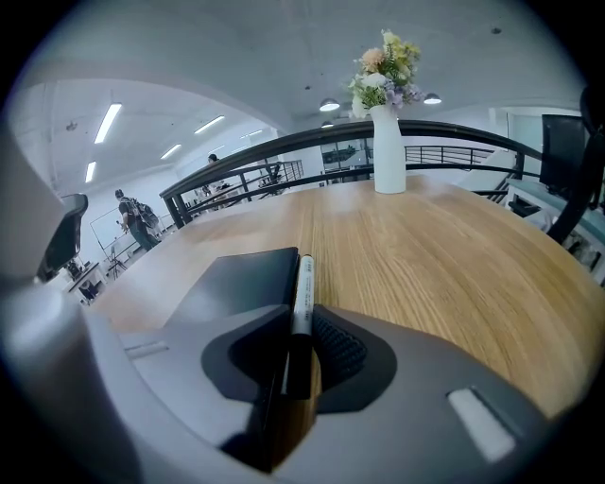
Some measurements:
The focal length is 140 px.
Pixel column 319, row 218: how much farther than pixel column 245, row 288?
A: 6.4 inches B: 4.3 inches
A: 6.4 inches

From the camera's point of view, which is nearer: pixel column 201, row 260 or pixel column 297, row 142?
A: pixel column 201, row 260 B: pixel column 297, row 142
A: pixel column 201, row 260

Please report the distance between the lens and pixel column 371, row 133.
A: 12.5 inches B: 7.2 inches C: 37.3 inches D: 21.6 inches
D: 21.6 inches

Pixel column 184, row 158 is how far from the camera?
A: 254.6 inches B: 410.5 inches C: 157.9 inches
C: 157.9 inches

Range to pixel column 325, row 127?
A: 46.1 inches B: 94.9 inches C: 22.4 inches
C: 22.4 inches

